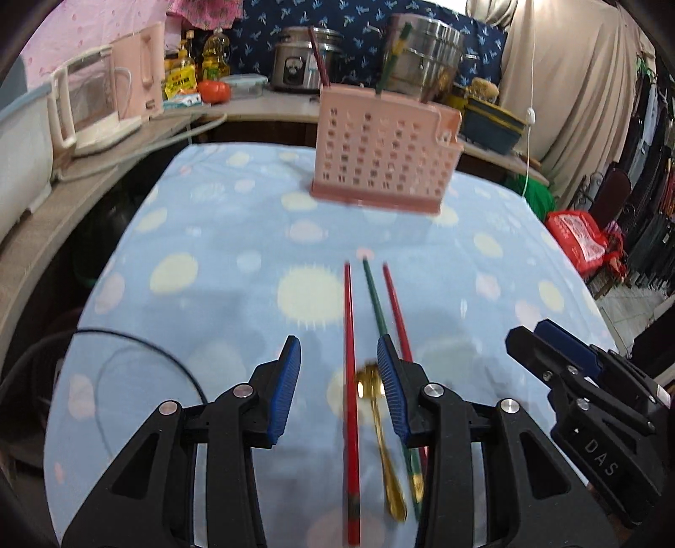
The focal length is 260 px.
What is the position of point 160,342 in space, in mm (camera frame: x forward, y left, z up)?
(168, 143, -55)

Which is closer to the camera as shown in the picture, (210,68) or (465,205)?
(465,205)

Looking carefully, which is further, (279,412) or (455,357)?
(455,357)

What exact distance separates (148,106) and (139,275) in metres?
0.48

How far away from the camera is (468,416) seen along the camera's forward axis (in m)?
0.06

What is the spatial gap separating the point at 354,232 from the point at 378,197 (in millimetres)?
72

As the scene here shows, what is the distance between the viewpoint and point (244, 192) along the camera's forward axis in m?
0.32

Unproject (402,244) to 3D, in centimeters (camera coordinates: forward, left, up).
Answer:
(28.6, -7.3, 3.3)

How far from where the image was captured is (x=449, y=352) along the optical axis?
19.8 centimetres

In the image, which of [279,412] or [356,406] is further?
[356,406]

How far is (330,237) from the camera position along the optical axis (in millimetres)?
278

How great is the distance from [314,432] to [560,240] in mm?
1074

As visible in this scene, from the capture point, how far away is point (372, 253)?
0.881 ft

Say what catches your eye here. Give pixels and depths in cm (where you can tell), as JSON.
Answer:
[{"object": "pink perforated utensil basket", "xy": [382, 156], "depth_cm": 28.1}, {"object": "rice cooker", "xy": [299, 63], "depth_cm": 62.2}, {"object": "green chopstick", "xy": [373, 295], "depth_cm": 23.0}, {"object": "blue dotted cloth", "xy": [211, 261], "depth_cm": 23.3}, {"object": "steel pot", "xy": [422, 50]}, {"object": "gold spoon", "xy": [379, 421], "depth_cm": 15.6}]

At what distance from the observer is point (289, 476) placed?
0.402 ft

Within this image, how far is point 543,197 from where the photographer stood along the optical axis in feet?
2.52

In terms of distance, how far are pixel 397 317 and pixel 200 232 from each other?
225mm

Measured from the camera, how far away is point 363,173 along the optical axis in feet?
0.98
